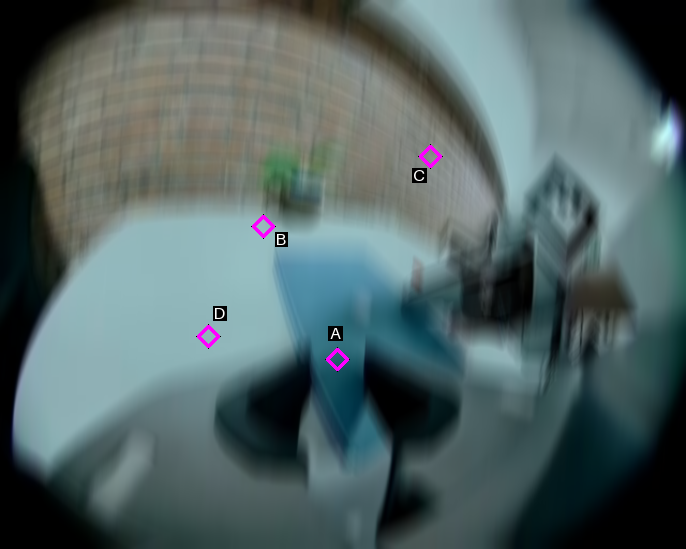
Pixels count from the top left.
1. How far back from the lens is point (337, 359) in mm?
111 millimetres or so.
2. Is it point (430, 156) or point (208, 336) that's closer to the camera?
Point (208, 336) sits closer.
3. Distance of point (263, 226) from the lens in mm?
Maybe 265 millimetres.
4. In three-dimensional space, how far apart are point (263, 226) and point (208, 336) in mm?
Looks like 215 millimetres.
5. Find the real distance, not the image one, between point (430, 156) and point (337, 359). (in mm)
That's roughly 949 millimetres.
